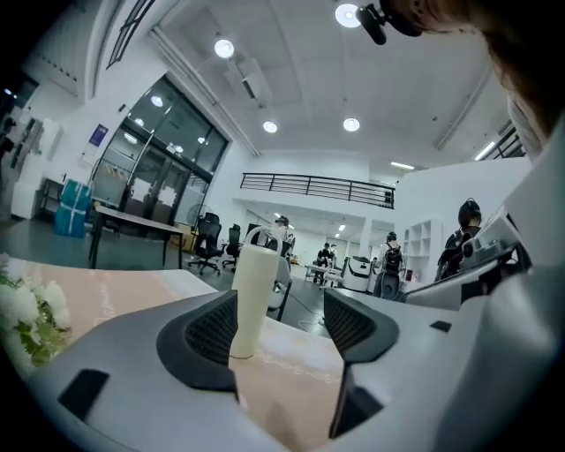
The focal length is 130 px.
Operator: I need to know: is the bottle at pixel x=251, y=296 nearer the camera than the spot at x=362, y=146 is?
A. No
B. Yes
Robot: B
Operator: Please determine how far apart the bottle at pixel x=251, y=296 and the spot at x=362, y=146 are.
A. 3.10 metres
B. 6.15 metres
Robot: B
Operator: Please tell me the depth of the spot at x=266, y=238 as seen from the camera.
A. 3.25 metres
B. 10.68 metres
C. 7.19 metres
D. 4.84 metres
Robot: A
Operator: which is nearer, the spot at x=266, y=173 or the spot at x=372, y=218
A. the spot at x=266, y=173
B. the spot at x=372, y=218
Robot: B
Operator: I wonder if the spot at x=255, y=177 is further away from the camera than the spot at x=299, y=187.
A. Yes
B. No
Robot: A
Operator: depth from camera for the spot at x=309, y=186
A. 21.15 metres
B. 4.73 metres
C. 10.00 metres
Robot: B
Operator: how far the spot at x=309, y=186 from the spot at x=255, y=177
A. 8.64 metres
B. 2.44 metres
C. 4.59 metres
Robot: B
